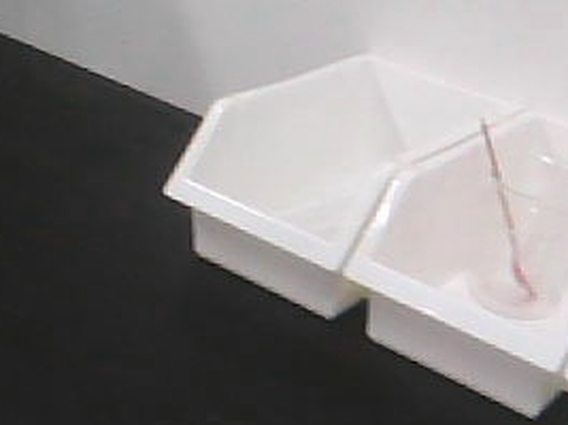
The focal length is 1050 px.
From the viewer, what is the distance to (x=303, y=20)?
924 mm

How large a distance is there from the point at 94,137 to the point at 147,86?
0.422 feet

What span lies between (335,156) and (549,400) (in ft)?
1.00

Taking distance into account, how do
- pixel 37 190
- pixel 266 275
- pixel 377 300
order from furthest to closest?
pixel 37 190
pixel 266 275
pixel 377 300

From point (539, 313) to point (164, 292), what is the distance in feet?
0.86

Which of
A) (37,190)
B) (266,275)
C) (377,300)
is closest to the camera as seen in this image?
(377,300)

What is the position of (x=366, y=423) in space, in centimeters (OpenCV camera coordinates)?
(4.9, 12.5, 61.1)

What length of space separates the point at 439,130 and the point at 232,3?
24.1cm

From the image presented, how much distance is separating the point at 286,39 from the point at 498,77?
0.21m

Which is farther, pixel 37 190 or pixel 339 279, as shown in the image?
pixel 37 190

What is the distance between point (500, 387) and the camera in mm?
631

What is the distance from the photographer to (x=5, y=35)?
3.943 feet

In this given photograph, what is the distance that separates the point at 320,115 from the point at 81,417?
0.33 metres

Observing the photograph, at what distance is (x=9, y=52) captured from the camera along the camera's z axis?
3.782 ft

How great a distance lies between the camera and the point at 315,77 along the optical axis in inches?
32.39

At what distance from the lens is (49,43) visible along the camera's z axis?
1.15 meters

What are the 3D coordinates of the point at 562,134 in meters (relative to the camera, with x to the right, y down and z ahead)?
(0.209, -0.059, 0.782)

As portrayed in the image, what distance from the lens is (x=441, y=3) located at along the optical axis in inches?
32.74

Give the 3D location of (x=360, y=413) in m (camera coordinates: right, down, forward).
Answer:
(0.045, 0.120, 0.619)

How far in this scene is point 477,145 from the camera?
71.3 cm

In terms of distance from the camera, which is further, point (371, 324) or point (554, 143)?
point (554, 143)

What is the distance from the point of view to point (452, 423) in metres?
0.62
